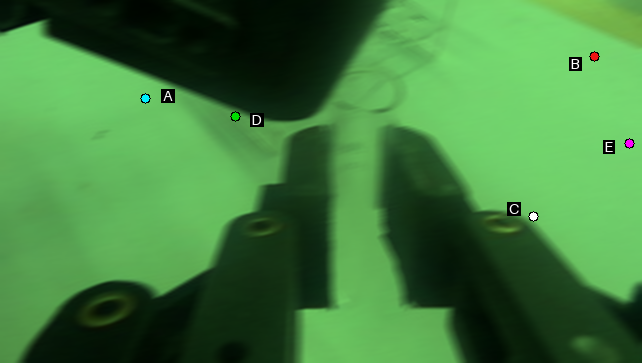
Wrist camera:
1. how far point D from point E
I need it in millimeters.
257 millimetres
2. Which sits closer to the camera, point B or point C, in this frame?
point C
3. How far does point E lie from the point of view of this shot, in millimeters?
267 millimetres
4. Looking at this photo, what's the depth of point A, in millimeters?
281 millimetres
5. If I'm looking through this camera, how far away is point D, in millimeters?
271 millimetres
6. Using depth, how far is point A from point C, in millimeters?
254 millimetres
